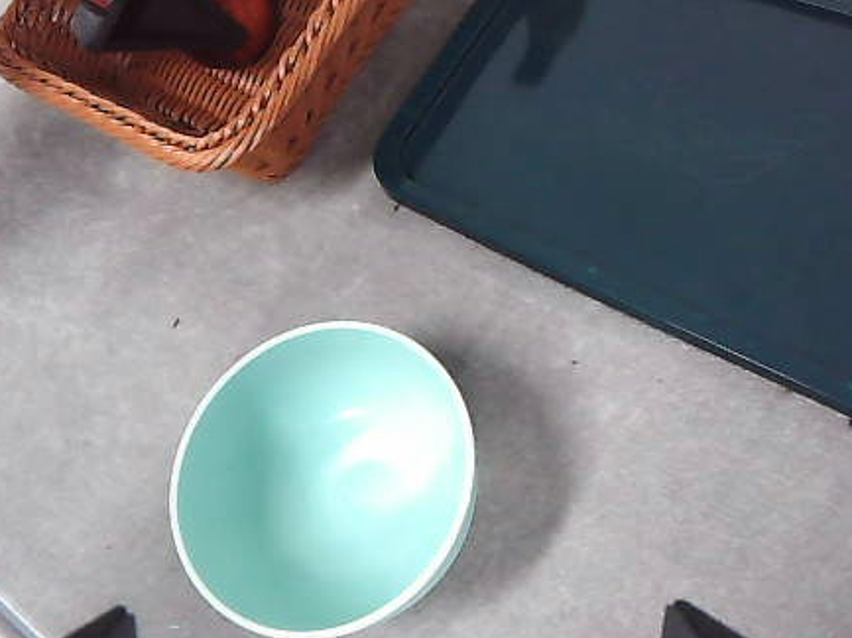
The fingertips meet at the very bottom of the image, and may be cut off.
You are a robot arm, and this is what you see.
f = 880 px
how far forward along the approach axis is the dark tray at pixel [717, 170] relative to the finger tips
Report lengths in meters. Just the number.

0.275

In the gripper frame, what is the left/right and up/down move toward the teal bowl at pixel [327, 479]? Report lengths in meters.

left: 0.031, down: 0.088

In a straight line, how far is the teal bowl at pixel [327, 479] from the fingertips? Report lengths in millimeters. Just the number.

257

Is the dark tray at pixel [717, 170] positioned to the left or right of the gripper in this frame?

right

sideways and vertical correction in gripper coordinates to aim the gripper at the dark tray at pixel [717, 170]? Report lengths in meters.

right: 0.131, up: 0.036

